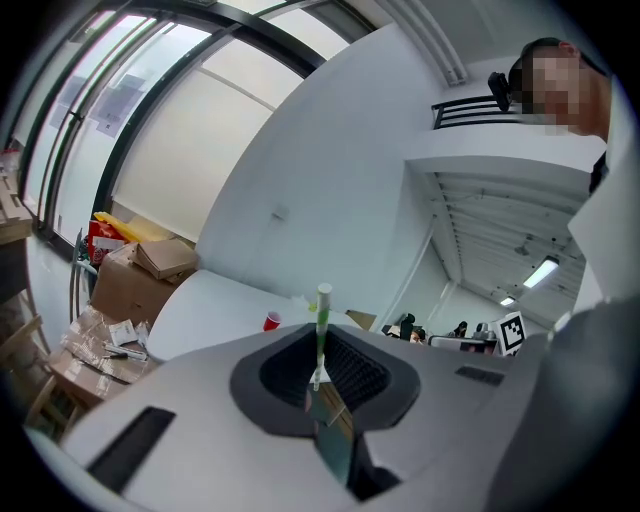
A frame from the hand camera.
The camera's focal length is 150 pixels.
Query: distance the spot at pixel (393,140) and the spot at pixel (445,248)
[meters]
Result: 2.95
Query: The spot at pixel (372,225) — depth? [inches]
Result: 53
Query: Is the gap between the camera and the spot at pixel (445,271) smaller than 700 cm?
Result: yes
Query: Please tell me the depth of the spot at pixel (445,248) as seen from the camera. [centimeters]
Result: 289
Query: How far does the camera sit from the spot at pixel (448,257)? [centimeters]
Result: 324
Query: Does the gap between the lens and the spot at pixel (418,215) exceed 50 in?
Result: yes
